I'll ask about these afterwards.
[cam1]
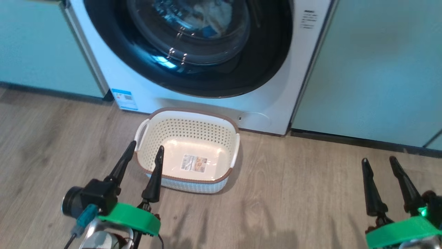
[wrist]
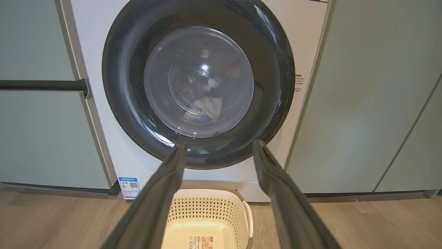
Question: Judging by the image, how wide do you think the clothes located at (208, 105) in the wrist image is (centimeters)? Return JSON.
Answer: {"value_cm": 8.7}

